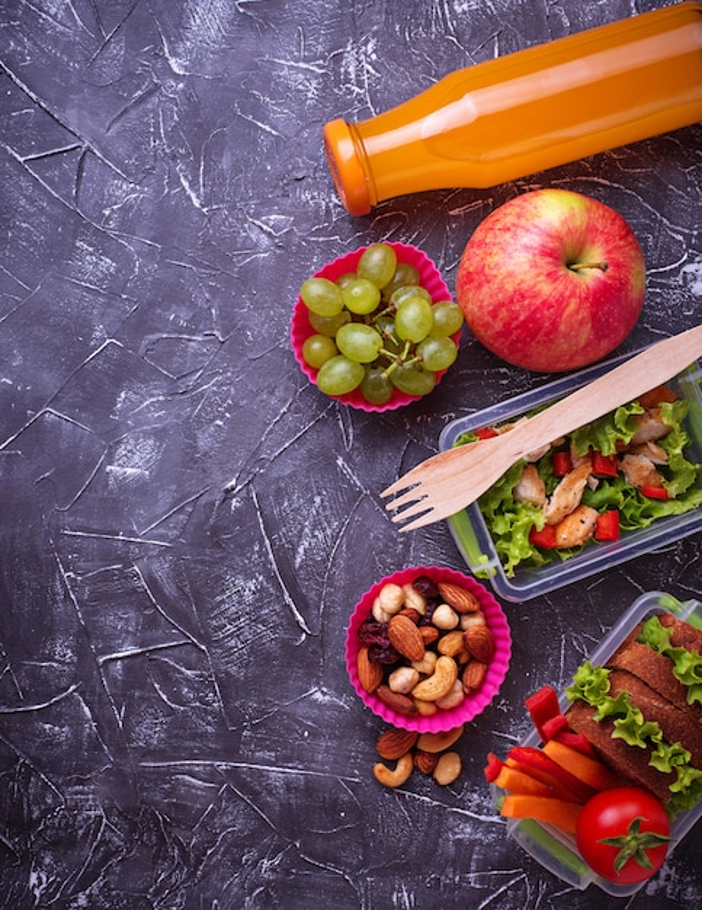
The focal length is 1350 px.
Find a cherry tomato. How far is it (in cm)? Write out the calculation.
Location: (624, 835)
Edge pixels: (616, 787), (631, 883)
Size in pixels = √((631 - 616)² + (883 - 787)²) = 97 px
Actual size ≈ 3.9 cm
Depth = focal length × actual size / size in pixels = 1350 × 3.9 / 97 = 54.3 cm
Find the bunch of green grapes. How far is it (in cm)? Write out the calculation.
Location: (378, 329)
Edge pixels: (308, 311), (457, 349)
Size in pixels = √((457 - 308)² + (349 - 311)²) = 154 px
Actual size ≈ 6.4 cm
Depth = focal length × actual size / size in pixels = 1350 × 6.4 / 154 = 56.1 cm
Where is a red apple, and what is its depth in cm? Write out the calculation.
Location: (551, 281)
Edge pixels: (461, 305), (643, 255)
Size in pixels = √((643 - 461)² + (305 - 255)²) = 189 px
Actual size ≈ 7.8 cm
Depth = focal length × actual size / size in pixels = 1350 × 7.8 / 189 = 55.7 cm
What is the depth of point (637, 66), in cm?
57.4
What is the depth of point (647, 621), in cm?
57.8
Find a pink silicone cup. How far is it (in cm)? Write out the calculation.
Location: (470, 699)
Edge pixels: (365, 593), (490, 701)
Size in pixels = √((490 - 365)² + (701 - 593)²) = 165 px
Actual size ≈ 7.1 cm
Depth = focal length × actual size / size in pixels = 1350 × 7.1 / 165 = 58.1 cm
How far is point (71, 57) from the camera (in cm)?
60.6
